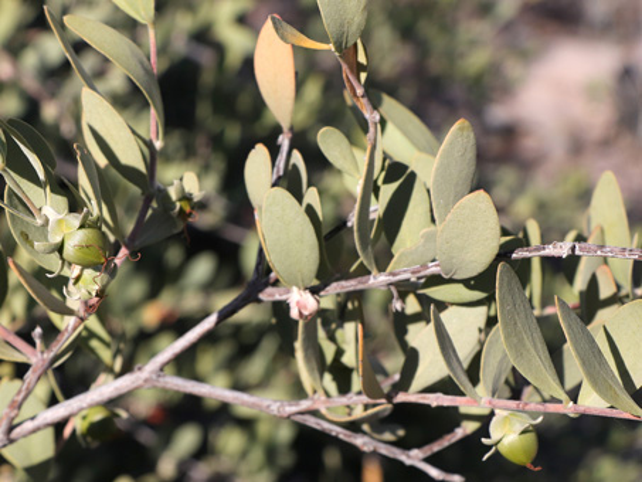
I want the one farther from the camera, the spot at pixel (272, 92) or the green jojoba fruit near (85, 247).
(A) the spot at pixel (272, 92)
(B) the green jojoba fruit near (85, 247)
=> A
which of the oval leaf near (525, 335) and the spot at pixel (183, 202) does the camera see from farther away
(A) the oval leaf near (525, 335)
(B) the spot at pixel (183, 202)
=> B
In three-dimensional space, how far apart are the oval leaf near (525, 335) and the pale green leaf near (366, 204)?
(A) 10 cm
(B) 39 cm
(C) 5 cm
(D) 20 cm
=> C
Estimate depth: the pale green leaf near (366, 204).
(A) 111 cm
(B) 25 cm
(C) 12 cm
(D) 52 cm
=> B
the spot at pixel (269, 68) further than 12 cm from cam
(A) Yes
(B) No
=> A
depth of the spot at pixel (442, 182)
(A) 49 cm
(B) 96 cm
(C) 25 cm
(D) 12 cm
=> C
